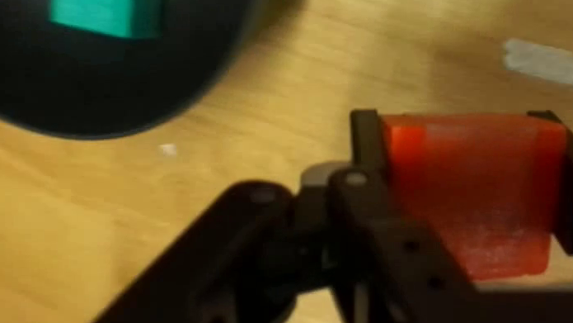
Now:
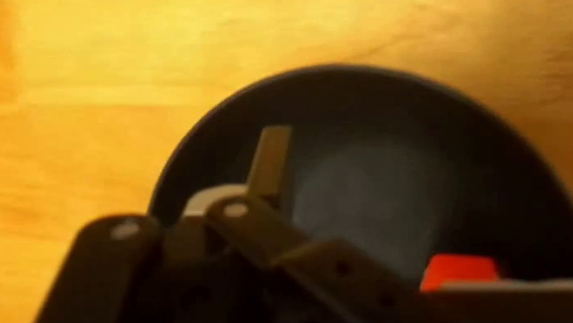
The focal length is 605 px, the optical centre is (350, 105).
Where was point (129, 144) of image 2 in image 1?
out of view
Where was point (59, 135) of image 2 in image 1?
out of view
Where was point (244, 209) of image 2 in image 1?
on the gripper
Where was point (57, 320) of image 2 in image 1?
on the gripper
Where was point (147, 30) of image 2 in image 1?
out of view
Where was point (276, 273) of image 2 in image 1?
on the gripper
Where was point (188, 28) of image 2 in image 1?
out of view
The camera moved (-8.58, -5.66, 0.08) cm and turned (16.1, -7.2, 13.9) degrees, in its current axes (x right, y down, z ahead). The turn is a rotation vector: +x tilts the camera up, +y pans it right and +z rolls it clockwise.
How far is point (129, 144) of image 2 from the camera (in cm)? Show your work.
In image 1: out of view, so can't triangulate
Estimated depth ≈ 30.6 cm
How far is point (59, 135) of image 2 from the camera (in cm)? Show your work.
In image 1: out of view, so can't triangulate
Estimated depth ≈ 31.8 cm
